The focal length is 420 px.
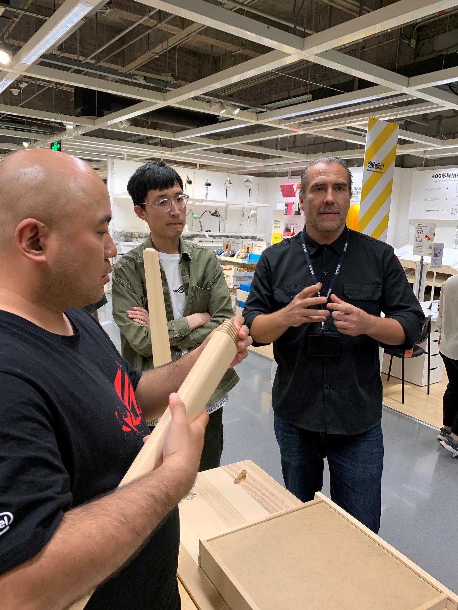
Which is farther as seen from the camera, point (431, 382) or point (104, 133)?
point (104, 133)

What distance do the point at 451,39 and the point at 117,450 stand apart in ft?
21.4

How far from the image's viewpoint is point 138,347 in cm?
174

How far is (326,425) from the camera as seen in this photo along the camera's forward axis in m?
1.60

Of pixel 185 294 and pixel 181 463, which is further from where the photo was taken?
pixel 185 294

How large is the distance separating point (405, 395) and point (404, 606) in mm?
4218

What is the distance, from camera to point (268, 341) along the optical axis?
1.63 m

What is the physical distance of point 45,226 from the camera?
700 millimetres

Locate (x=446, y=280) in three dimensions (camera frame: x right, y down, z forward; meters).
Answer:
(1.95, -0.22, 3.72)

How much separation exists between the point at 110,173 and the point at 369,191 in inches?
279

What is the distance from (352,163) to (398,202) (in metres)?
1.55

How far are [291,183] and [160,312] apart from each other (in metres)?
5.59

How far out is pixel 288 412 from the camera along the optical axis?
1.68m

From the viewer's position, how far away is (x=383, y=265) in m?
1.67

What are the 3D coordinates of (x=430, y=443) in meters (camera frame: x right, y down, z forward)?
(1.77, 1.22, 3.64)

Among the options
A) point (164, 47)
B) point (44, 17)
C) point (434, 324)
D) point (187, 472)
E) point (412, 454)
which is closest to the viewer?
point (187, 472)

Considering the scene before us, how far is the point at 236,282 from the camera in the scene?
7020mm

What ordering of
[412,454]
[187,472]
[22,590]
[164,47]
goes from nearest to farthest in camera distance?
[22,590]
[187,472]
[412,454]
[164,47]

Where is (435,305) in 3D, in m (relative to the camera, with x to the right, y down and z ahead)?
(2.55, 0.00, 5.14)

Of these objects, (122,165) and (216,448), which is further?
(122,165)

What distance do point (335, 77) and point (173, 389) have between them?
7.10m

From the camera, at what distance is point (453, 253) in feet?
25.5

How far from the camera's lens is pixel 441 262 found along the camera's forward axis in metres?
5.27
